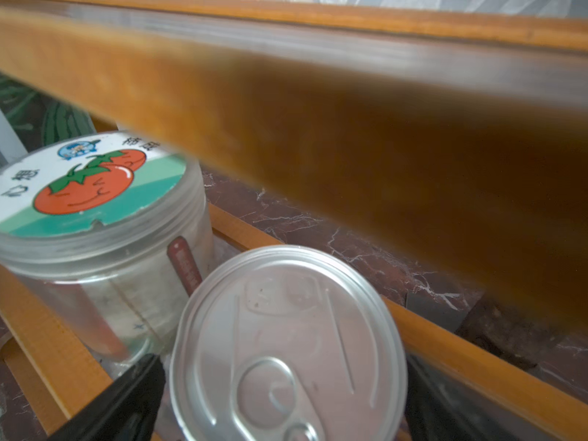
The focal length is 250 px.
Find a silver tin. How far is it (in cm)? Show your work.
Position in the image: (288, 362)
Edges: (175, 343), (401, 343)
Size in the image = 401 − 175 = 226 px
Real size ≈ 7.5 cm
Depth = focal length × real size ÷ size in the image = 250 × 7.5 ÷ 226 = 8.3 cm
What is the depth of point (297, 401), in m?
0.072
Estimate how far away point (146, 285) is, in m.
0.101
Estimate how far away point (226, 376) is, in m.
0.077
